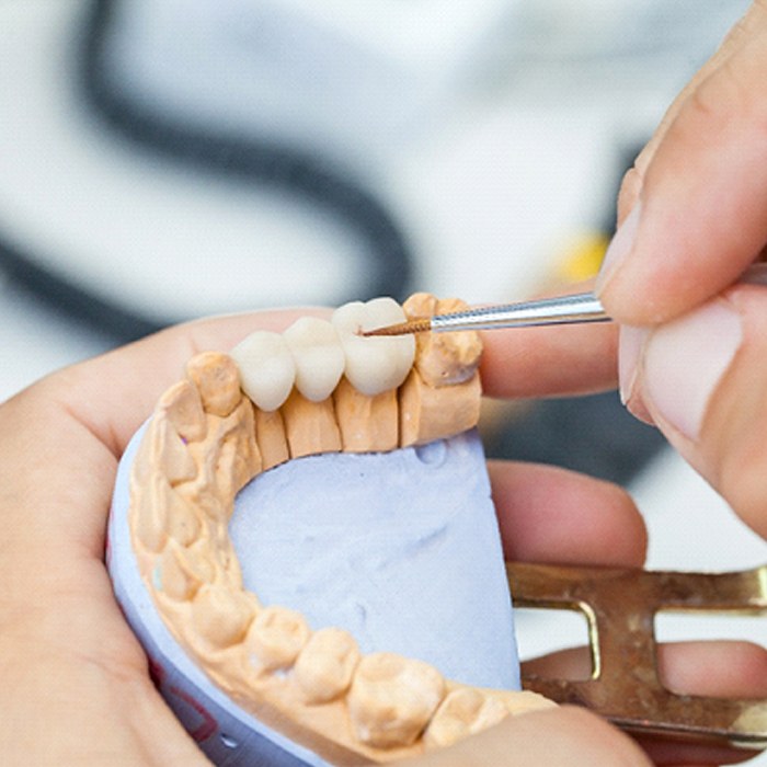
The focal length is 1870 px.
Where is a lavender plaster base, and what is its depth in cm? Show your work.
Location: (345, 576)
Edges: (141, 642), (496, 527)
Apparent size = sqrt((496 - 141)**2 + (642 - 527)**2) = 373 px
True size ~ 5.1 cm
Depth = focal length * true size / apparent size = 1870 * 5.1 / 373 = 25.6 cm
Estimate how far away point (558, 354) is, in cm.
29.8
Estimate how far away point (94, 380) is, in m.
0.286
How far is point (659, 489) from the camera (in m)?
0.364
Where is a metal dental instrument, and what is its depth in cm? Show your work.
Location: (506, 317)
Edges: (362, 334), (603, 308)
Apparent size = sqrt((603 - 362)**2 + (334 - 308)**2) = 242 px
True size ~ 3.0 cm
Depth = focal length * true size / apparent size = 1870 * 3.0 / 242 = 23.2 cm
